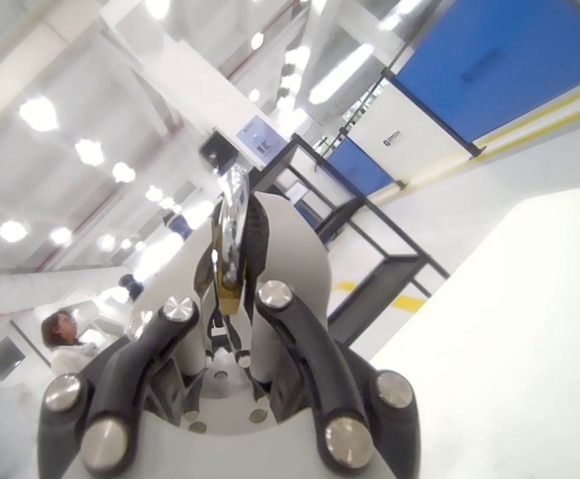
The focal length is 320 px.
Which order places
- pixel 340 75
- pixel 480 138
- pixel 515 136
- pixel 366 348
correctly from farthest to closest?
pixel 340 75, pixel 480 138, pixel 515 136, pixel 366 348

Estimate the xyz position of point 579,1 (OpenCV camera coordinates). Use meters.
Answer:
(1.553, -1.259, 1.725)

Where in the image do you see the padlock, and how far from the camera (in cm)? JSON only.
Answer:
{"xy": [231, 233], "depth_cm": 13.4}

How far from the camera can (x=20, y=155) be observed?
2.457m

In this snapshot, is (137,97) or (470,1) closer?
(470,1)

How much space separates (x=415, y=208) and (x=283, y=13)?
2.921m

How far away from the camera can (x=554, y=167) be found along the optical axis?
194.6 cm

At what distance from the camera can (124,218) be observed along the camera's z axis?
4.547 meters

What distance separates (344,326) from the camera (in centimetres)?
135.1

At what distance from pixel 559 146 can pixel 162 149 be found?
4053mm

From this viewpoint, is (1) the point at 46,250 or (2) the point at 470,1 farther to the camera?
(1) the point at 46,250

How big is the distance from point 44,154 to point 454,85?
3.707 metres

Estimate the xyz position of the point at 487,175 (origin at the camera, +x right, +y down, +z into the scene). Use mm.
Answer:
(1504, -488, 2636)

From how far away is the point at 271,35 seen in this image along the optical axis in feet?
13.445

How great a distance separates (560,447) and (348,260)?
3111mm

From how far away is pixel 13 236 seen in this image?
2980 mm

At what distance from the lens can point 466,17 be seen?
2243 millimetres

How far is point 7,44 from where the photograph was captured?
69.57 inches
